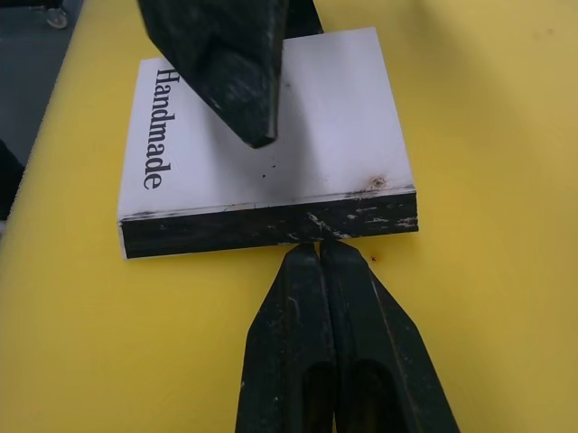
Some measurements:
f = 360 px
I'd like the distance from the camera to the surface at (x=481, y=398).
Roughly 0.084 metres.
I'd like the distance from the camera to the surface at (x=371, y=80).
Roughly 0.109 metres.
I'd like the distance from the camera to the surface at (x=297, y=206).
Roughly 0.095 metres.
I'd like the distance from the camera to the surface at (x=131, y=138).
Roughly 0.108 metres.
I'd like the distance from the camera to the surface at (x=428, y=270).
Roughly 0.098 metres.
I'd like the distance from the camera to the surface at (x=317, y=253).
Roughly 0.094 metres.
